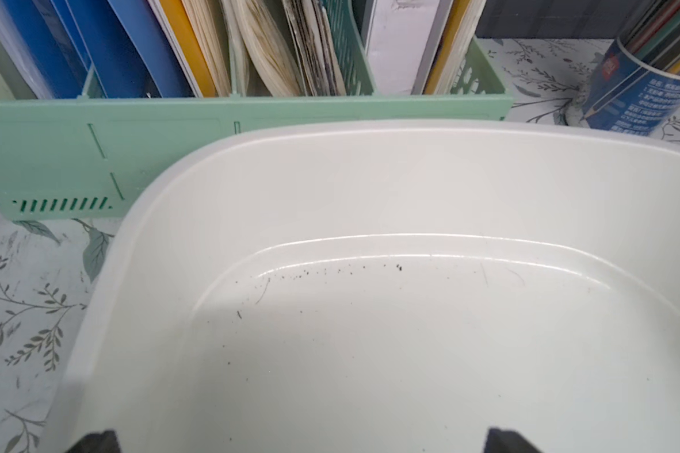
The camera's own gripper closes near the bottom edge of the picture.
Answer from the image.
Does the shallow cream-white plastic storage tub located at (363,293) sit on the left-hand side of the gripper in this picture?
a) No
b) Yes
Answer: a)
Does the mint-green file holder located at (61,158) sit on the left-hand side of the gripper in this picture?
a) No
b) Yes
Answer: b)
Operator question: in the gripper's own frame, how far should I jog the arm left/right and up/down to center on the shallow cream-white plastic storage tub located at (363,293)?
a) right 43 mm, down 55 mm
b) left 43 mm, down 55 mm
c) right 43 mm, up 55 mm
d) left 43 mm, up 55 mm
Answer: a)
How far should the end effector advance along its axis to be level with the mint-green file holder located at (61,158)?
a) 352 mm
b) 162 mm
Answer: b)
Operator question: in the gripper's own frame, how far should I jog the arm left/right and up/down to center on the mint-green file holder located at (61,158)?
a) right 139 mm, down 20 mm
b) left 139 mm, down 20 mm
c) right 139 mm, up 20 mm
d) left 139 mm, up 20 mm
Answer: d)
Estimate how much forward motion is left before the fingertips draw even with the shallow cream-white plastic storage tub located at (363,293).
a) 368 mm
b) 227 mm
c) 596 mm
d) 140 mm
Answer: d)
